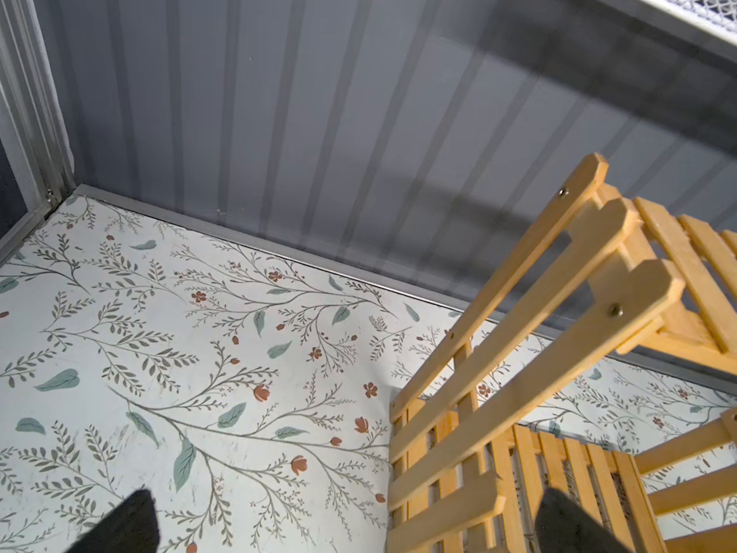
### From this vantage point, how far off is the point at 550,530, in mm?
89 mm.

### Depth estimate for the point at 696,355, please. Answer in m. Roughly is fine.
0.17 m.

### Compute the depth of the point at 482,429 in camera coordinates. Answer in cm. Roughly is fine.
24 cm.

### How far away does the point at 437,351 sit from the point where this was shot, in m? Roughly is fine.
0.33 m.

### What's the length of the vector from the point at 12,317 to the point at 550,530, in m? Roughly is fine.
0.45 m.

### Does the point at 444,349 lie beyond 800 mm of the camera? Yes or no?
No.

